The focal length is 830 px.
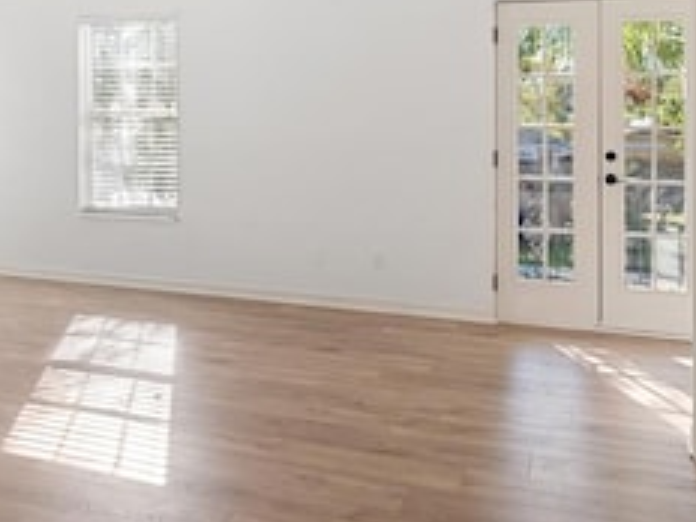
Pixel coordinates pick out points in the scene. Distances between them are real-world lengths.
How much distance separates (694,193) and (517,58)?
8.14 ft

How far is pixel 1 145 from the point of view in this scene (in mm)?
6905

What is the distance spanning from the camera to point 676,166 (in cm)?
514

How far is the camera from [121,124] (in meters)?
6.63

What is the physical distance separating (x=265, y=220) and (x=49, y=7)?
263 cm

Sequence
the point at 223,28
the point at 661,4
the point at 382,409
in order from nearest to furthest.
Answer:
the point at 382,409
the point at 661,4
the point at 223,28

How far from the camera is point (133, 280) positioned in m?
6.71

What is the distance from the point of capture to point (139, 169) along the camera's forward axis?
6.62m

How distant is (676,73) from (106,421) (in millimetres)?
3821

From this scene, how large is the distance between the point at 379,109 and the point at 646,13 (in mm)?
1827

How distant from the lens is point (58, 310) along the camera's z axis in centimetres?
592

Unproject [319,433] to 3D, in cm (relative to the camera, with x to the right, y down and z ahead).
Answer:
(-13, 72, 370)

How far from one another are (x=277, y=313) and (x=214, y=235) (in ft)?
3.05

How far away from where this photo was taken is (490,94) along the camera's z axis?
549 centimetres

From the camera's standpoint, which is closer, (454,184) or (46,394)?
(46,394)

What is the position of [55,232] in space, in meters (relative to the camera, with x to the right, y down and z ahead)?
(-2.48, -0.27, 6.88)

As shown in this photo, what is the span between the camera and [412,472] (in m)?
3.31

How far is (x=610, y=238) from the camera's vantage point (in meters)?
5.35

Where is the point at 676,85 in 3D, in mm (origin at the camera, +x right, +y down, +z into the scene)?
(1983, -1094, 5057)

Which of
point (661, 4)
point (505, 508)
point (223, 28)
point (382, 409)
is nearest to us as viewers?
point (505, 508)

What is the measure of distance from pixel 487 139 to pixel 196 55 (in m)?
2.35

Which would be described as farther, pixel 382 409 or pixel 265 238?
pixel 265 238
